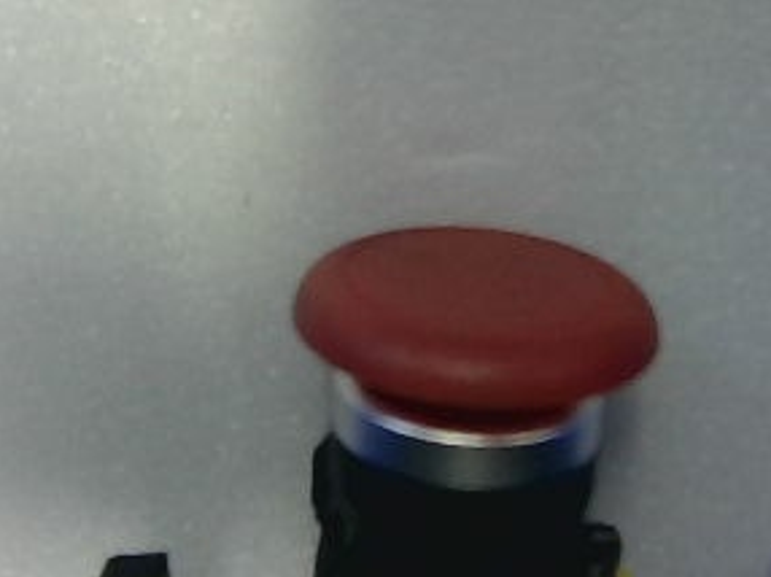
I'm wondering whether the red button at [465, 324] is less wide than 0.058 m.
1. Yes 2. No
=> 1
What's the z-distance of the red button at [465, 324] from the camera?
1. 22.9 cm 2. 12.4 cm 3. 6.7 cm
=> 2
